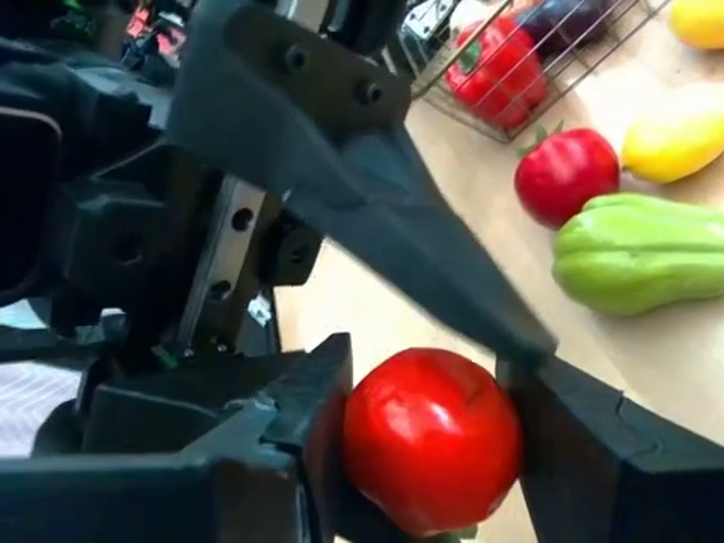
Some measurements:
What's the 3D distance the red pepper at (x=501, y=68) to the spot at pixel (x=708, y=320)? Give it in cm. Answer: ~25 centimetres
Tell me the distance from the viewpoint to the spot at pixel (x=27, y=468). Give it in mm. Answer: ~37 millimetres
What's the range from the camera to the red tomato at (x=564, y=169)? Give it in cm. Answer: ~32 centimetres
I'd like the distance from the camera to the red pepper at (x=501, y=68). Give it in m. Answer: ~0.41 metres
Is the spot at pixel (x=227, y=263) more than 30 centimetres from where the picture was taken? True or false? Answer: false
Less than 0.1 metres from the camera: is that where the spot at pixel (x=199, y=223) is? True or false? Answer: false
